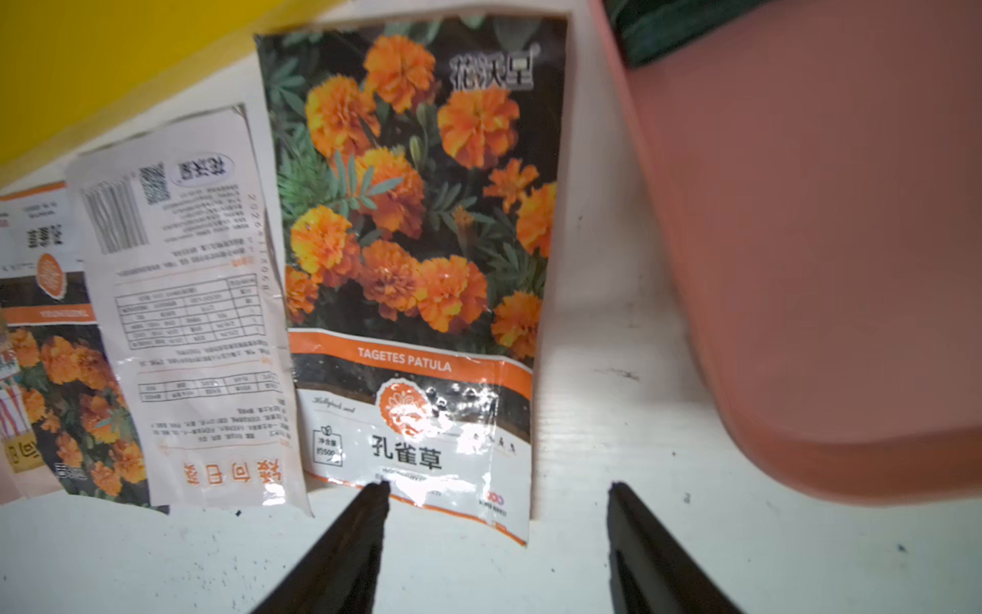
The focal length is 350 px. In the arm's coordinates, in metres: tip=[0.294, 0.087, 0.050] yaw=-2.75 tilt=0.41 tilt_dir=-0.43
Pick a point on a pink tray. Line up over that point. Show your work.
Pink tray: pixel (806, 126)
Going straight down, the gripper lands at: (522, 430)
Gap right in the image ≈ 0.073 m
Gap up in the image ≈ 0.093 m
Image right, in the arm's axes = (cos(yaw), sin(yaw)) = (cos(-2.75), sin(-2.75)) = (-0.924, -0.382)
Image up, in the arm's axes = (-sin(yaw), cos(yaw)) = (0.382, -0.924)
Move = gap right × image right + gap up × image up = 0.073 × (-0.924, -0.382) + 0.093 × (0.382, -0.924) = (-0.032, -0.114) m
Goal = tip + move = (0.294, 0.087) + (-0.032, -0.114) = (0.262, -0.027) m
Length of the move = √((-0.032)² + (-0.114)²) = 0.118 m
Lined up to begin with (within 0.02 m)? 0.118 ≥ 0.02, so no
